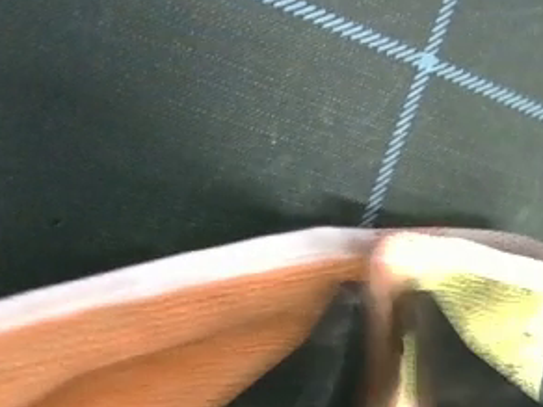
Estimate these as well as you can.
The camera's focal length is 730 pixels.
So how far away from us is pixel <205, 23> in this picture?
133 millimeters
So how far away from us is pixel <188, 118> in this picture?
137 millimeters
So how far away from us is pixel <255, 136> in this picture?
141 millimeters
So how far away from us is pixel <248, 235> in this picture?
147 millimeters
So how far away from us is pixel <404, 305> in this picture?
127 millimeters
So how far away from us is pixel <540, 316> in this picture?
149 millimeters
